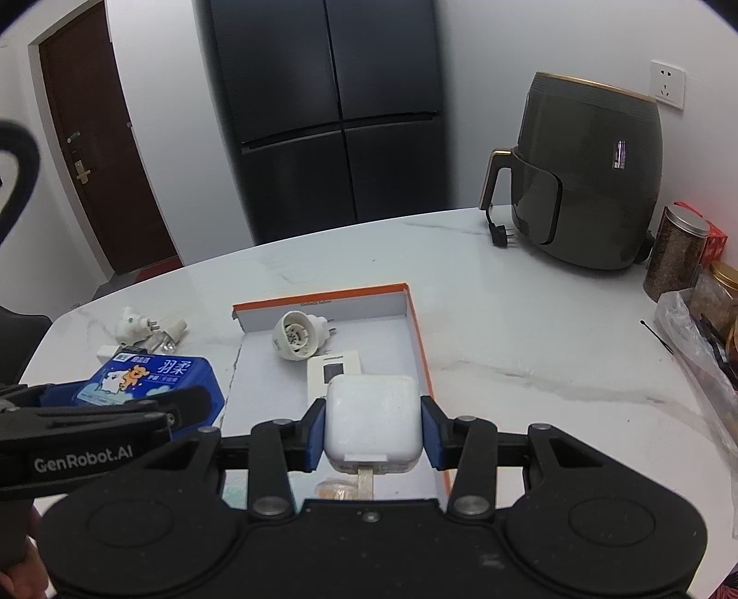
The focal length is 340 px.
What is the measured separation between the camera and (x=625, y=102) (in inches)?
11.30

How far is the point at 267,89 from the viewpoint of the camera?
39.81 inches

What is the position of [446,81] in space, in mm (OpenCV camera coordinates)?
(304, -990, 1129)

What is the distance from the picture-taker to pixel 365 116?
1.163m

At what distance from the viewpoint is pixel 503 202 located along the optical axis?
42.76 inches

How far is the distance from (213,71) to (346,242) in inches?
39.52

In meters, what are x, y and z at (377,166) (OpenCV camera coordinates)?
(0.022, -0.641, 1.300)

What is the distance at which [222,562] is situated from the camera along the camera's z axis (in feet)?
0.132

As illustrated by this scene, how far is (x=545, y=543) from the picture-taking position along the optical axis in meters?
0.043

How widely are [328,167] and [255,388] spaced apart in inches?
44.23

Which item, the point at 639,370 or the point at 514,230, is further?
the point at 514,230

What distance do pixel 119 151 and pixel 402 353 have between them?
2353mm

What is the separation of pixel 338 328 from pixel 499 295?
22.6 cm

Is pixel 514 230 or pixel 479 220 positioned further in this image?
pixel 479 220

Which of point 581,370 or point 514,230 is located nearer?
point 581,370

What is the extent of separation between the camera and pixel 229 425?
347 millimetres

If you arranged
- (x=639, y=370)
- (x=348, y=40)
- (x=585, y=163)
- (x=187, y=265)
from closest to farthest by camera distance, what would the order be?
(x=639, y=370) < (x=585, y=163) < (x=348, y=40) < (x=187, y=265)

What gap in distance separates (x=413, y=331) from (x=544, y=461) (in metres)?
0.317

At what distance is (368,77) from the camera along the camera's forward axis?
1.058 meters

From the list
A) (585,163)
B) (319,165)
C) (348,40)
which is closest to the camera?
(585,163)

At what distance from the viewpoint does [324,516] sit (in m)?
0.054

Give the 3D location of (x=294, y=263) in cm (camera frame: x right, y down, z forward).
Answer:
(-13.3, -10.5, 58.0)

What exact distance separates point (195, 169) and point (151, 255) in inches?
54.68
